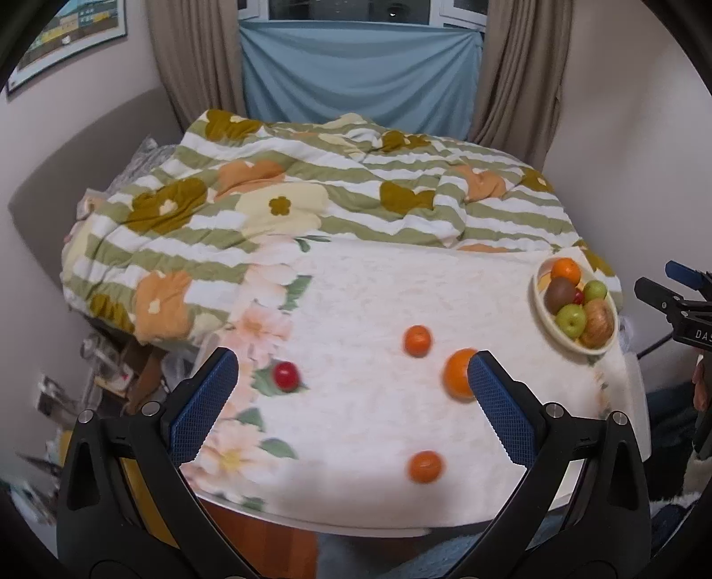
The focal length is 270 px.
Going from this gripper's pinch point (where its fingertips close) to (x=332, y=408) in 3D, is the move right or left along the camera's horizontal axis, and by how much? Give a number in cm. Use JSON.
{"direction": "left", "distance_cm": 2.5}

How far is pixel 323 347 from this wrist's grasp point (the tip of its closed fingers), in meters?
0.213

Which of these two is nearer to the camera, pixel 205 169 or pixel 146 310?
pixel 146 310

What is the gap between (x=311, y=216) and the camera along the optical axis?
0.774 m

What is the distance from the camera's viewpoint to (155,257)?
66.5cm

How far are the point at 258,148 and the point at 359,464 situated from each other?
959 mm

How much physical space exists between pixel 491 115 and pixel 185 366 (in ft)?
5.555

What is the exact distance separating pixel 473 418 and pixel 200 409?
0.995 ft

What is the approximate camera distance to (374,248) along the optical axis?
444mm

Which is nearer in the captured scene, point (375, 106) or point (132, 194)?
point (132, 194)

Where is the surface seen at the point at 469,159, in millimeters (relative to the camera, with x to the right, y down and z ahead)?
(505, -500, 1058)

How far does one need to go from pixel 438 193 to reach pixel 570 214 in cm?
78.5

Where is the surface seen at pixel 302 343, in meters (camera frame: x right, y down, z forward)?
(-0.066, 0.089, 0.335)

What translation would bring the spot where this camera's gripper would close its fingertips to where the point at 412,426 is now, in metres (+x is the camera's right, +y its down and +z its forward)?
(0.066, 0.137, 0.138)

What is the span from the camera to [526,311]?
1.196 feet

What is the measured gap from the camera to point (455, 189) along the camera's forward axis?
2.630 ft

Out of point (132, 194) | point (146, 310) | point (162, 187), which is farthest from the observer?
point (162, 187)

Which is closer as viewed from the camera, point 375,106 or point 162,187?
point 162,187

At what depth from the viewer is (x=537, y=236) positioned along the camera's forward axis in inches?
28.85

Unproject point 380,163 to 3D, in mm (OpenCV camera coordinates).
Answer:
(101, -430, 1013)

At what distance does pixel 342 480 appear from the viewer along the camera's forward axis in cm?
22.7

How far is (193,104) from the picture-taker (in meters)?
1.118

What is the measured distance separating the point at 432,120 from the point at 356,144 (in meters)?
0.651

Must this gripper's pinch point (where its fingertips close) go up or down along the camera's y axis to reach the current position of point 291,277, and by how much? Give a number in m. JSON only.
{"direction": "up", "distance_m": 0.029}

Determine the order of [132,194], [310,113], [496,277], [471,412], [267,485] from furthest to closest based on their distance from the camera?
[310,113], [132,194], [496,277], [471,412], [267,485]

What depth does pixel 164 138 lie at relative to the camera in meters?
1.100

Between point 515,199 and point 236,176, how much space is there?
3.300 ft
